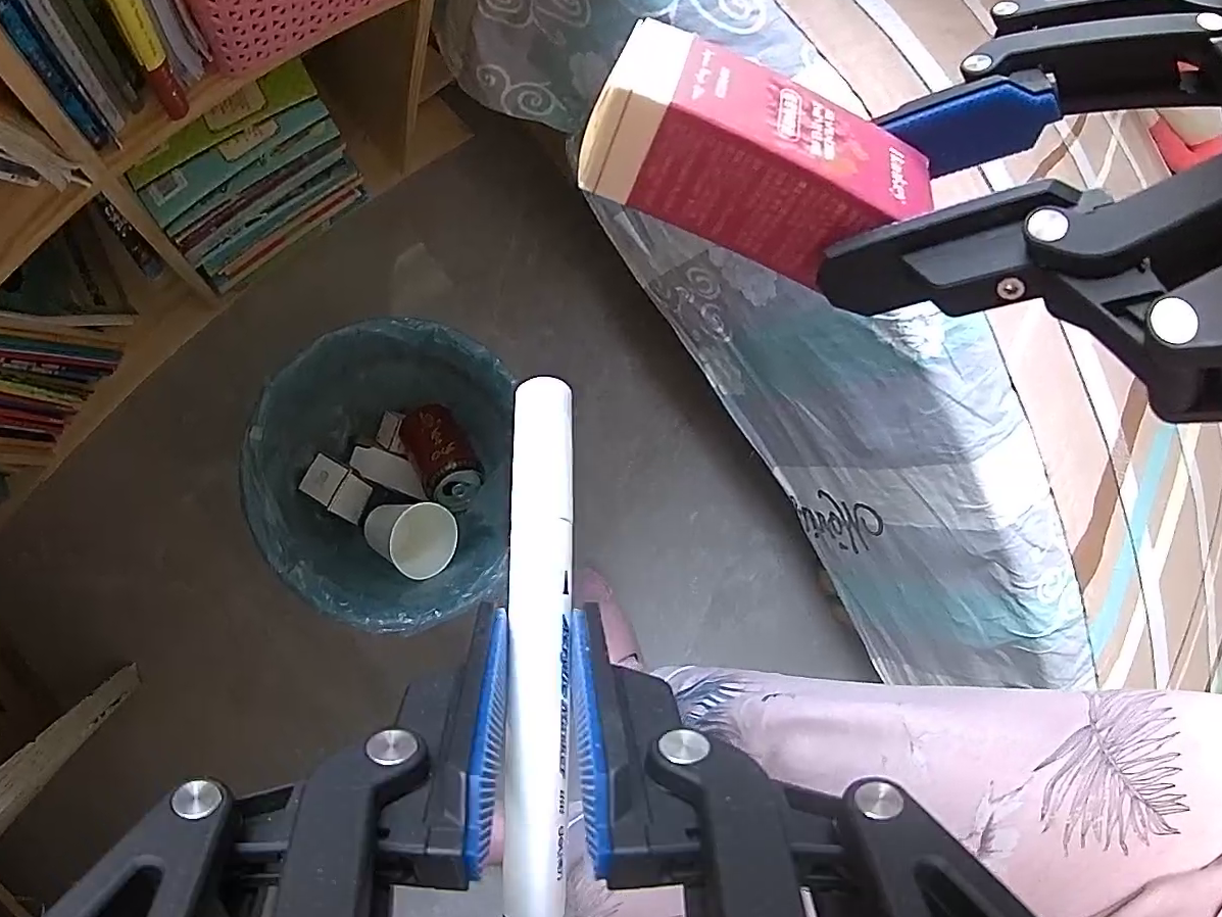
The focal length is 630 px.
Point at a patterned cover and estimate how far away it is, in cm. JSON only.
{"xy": [892, 416], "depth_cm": 48.2}
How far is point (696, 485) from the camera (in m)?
0.833
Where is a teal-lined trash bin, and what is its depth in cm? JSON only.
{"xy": [291, 560], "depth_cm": 45.4}
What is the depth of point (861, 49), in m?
0.370
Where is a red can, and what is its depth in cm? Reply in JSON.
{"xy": [438, 450], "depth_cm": 62.8}
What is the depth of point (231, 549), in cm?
68.5
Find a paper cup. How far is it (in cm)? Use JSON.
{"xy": [414, 539], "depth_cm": 59.1}
